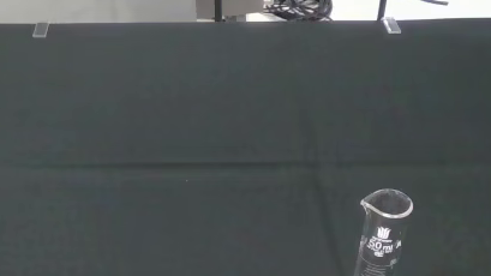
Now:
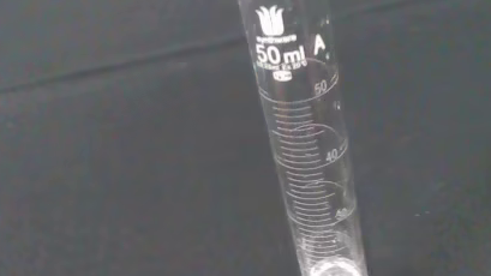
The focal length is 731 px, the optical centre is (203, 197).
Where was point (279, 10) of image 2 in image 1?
[388, 230]
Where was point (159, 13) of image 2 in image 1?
[203, 126]
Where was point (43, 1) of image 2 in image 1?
[108, 93]
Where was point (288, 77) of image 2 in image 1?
[381, 255]
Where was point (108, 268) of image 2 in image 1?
out of view
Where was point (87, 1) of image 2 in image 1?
[144, 102]
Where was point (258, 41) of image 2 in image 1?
[373, 238]
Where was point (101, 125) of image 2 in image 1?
[170, 208]
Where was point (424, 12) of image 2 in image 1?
[389, 171]
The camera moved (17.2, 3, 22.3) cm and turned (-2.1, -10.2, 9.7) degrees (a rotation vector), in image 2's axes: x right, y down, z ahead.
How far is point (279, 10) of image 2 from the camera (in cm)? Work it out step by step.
In image 1: (388, 230)
Lens distortion: small
Corrected for the turn = (388, 230) rotated by (2.1, 10.2, -9.7) degrees = (535, 159)
Disparity in x = 535 − 279 = 256 px
Pixels from centre = 535 − 203 = 332 px
Depth = (focal length × move right − pixels from centre × move ahead) ÷ disparity = (731 × 17.2 − 332 × 22.3) ÷ 256 = (12573.2 − 7403.6) ÷ 256 = 5169.6 ÷ 256 = 20.2 cm
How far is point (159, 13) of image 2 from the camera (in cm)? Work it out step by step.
In image 1: (203, 126)
Lens distortion: small
Corrected for the turn = (203, 126) rotated by (2.1, 10.2, -9.7) degrees = (320, 88)
Disparity in x = 320 − 159 = 161 px
Pixels from centre = 320 − 203 = 117 px
Depth = (focal length × move right − pixels from centre × move ahead) ÷ disparity = (731 × 17.2 − 117 × 22.3) ÷ 161 = (12573.2 − 2609.1) ÷ 161 = 9964.1 ÷ 161 = 61.9 cm
